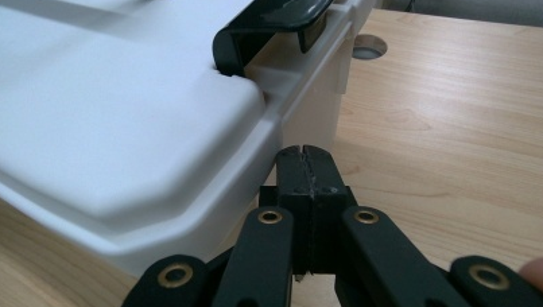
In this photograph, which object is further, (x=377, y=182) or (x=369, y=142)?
(x=369, y=142)

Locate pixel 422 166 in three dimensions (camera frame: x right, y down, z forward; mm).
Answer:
(117, 10, 224)

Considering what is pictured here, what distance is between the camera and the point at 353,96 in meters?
0.278

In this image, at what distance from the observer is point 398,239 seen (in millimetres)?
62

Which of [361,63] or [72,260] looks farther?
[361,63]

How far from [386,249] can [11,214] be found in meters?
0.298

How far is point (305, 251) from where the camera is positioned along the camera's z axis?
7.8 centimetres

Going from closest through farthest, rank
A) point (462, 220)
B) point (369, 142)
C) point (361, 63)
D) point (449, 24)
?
point (462, 220), point (369, 142), point (361, 63), point (449, 24)

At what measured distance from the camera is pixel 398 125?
250 millimetres

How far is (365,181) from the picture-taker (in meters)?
0.222

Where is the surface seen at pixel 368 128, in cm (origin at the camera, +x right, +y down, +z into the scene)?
(8.4, -2.2, 25.2)

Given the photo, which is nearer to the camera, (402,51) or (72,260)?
(72,260)

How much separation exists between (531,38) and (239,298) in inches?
15.86

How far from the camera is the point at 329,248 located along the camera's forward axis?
7.7 centimetres

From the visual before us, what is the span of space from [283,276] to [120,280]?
0.620 feet

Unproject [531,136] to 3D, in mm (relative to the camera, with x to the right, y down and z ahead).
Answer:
(208, -14, 229)

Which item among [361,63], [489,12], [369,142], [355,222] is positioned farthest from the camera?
[489,12]

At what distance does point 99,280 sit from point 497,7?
184.7cm

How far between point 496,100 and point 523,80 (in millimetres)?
41

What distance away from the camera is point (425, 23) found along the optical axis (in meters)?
0.337

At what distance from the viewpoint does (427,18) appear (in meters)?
0.343

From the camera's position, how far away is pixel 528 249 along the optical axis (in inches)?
7.06

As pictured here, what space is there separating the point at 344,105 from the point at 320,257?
0.215 m
